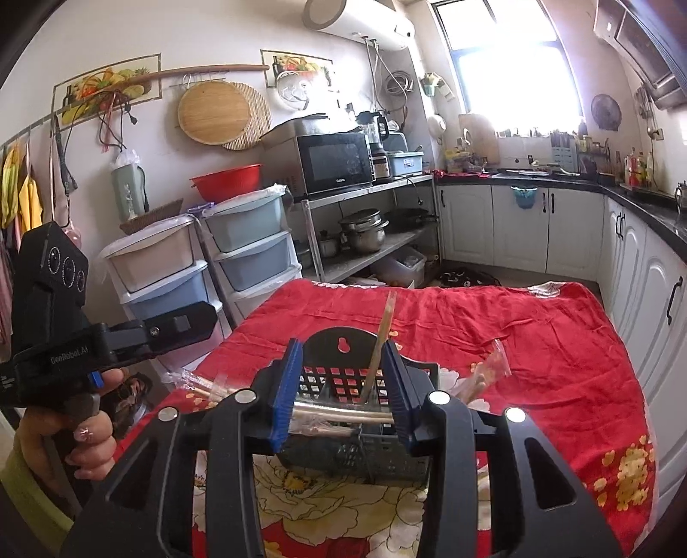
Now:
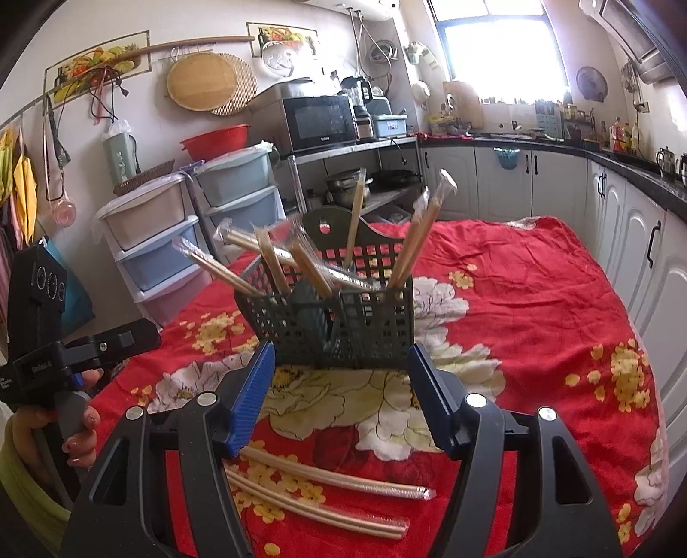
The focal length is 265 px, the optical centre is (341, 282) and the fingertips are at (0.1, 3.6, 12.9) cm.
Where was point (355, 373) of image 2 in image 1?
[369, 488]
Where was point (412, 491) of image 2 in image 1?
out of view
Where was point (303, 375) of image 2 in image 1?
[317, 485]
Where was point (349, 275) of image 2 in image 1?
[370, 404]
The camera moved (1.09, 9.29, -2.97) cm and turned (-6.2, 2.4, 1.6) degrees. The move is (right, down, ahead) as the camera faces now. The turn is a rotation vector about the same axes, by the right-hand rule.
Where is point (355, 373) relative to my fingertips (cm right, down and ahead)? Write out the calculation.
In image 1: (369, 488)
Lens distortion: too large to triangulate
Estimated depth: about 26.2 cm
Right of the camera: about 1.5 cm
Down from the camera: about 9.4 cm
Offset = (right, down, depth) - fingertips = (1.5, 9.4, 26.2) - (0.1, 3.6, 12.9) = (1.4, 5.8, 13.3) cm
Between the fingers? no
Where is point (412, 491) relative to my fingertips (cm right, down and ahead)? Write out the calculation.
In image 1: out of view, so can't triangulate
Estimated depth: about 14.8 cm
Right of the camera: about 5.4 cm
Down from the camera: about 15.9 cm
Offset = (right, down, depth) - fingertips = (5.4, 15.9, 14.8) - (0.1, 3.6, 12.9) = (5.3, 12.3, 1.9) cm
Between the fingers? no
